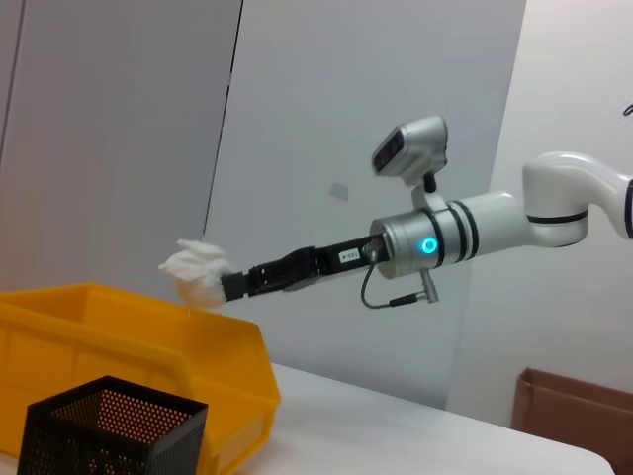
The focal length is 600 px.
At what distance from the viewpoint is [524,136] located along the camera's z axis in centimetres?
247.9

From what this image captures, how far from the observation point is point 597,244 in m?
2.489

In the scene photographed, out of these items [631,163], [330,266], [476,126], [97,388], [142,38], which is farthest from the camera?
[631,163]

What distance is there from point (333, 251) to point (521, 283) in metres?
2.219

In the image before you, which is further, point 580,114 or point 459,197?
point 580,114

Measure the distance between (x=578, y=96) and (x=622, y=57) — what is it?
8.53 inches

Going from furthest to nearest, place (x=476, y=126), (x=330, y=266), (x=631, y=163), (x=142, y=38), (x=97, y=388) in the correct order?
(x=631, y=163), (x=476, y=126), (x=142, y=38), (x=330, y=266), (x=97, y=388)

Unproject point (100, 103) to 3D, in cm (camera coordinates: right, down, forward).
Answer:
(-22.3, -14.6, 64.6)

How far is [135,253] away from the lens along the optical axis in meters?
0.757

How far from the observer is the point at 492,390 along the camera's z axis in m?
2.576

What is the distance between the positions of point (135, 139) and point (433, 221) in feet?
1.240

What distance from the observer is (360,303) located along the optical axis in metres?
0.869

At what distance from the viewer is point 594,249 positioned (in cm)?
249.3

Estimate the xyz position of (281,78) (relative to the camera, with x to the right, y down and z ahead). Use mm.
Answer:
(-43, -244, 909)

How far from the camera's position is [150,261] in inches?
31.14

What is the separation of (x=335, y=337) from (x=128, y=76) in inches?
17.73

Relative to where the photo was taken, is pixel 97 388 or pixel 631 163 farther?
pixel 631 163

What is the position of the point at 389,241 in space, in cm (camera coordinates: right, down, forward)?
(6.9, 0.1, 52.7)

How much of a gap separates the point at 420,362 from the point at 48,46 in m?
0.600

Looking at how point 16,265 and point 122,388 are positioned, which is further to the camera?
point 16,265

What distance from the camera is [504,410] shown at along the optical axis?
2.567 meters

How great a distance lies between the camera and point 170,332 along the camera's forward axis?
0.560m

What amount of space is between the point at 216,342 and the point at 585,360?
93.06 inches
